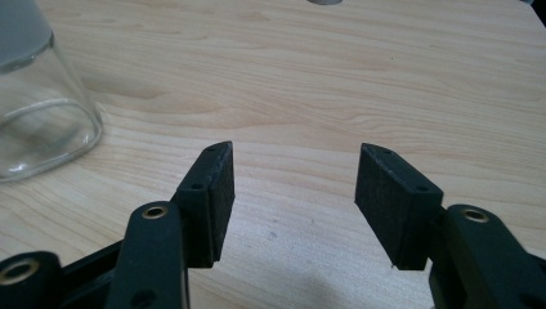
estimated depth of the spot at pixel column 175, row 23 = 306 mm.
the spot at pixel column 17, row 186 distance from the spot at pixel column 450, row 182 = 259 mm.
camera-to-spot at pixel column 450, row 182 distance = 167 mm.
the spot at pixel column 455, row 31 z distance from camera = 297 mm.
